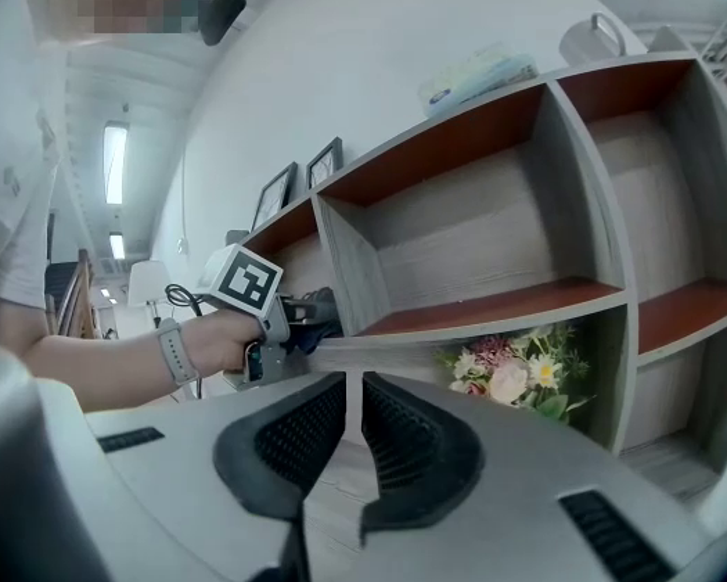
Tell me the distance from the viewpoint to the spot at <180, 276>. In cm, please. 127.5
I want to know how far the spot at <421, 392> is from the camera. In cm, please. 8.5
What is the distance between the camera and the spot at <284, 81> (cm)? 45.1
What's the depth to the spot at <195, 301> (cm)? 20.0
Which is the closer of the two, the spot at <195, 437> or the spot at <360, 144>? spot at <195, 437>
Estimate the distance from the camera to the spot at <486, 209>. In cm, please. 27.3
